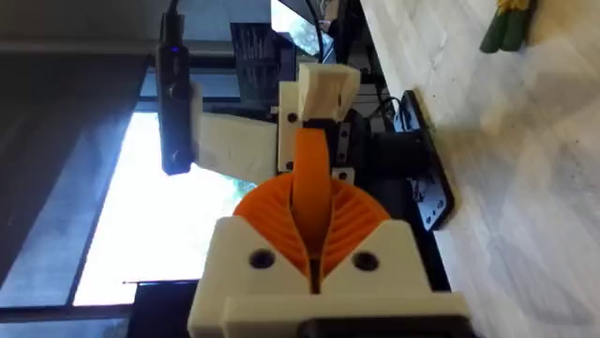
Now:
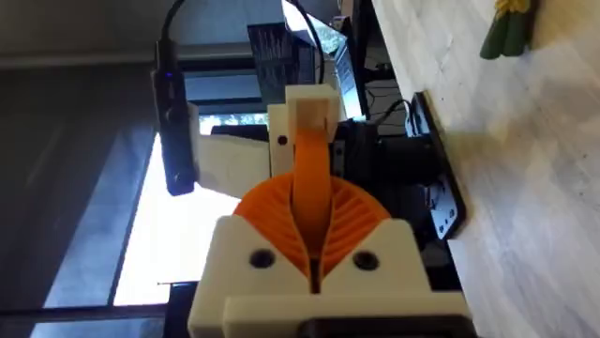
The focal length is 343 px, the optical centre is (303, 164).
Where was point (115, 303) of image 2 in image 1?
[75, 303]
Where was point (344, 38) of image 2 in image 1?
[331, 39]
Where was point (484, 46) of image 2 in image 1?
[484, 40]
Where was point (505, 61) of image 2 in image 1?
[502, 56]
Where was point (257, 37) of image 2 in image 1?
[239, 35]
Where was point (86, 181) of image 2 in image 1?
[49, 174]
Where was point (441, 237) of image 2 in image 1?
[427, 228]
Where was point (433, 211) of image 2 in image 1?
[420, 204]
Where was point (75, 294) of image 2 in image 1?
[30, 293]
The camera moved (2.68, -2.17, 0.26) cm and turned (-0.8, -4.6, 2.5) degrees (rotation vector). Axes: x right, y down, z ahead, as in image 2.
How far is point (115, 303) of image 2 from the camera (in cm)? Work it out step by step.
Same point in image 1: (75, 303)
Lens distortion: small
Without the rotation = (75, 303) rotated by (0.8, 4.6, -2.5) degrees = (120, 300)
Shift in x = 120 - 115 = 5 px, too small to triangulate
Estimated depth ~ 265.1 cm
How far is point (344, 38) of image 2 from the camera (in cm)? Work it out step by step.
Same point in image 1: (331, 39)
Lens distortion: small
Without the rotation = (331, 39) rotated by (0.8, 4.6, -2.5) degrees = (353, 31)
Shift in x = 353 - 344 = 9 px, too small to triangulate
Estimated depth ~ 114.8 cm
